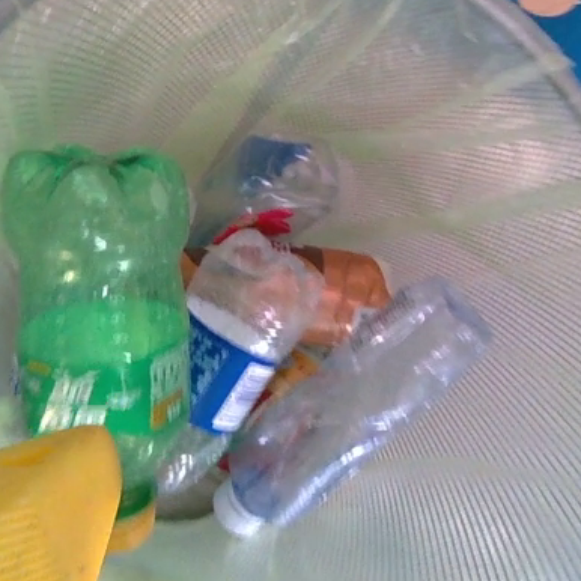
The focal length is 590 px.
(1) Where's the green bottle seen at (x=98, y=312) relative to the claw, left or right? Tell me briefly.
Solution: Left, judging by the image.
(2) After going 0.04m forward, am I still short of the green bottle seen at (x=98, y=312)? True or false?
Solution: true
